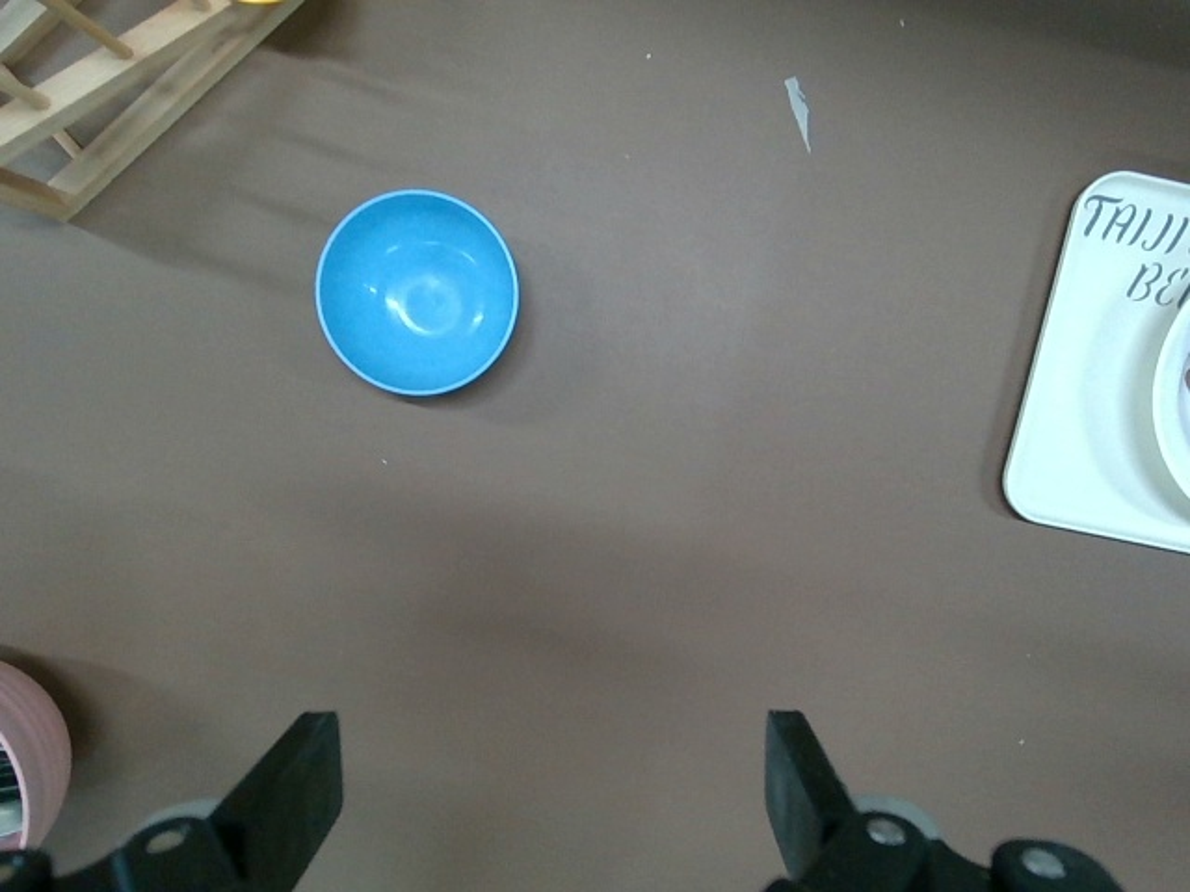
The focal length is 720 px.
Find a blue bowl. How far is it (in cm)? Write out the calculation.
Position in the image: (415, 287)
Edges: (417, 190), (417, 394)
Size in the image = 394 - 190 = 204 px
Actual size ≈ 13.5 cm
Distance = focal length * actual size / size in the image = 720 * 13.5 / 204 = 47.6 cm
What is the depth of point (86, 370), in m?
0.53
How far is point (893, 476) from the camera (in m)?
0.55
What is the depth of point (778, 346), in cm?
53.7
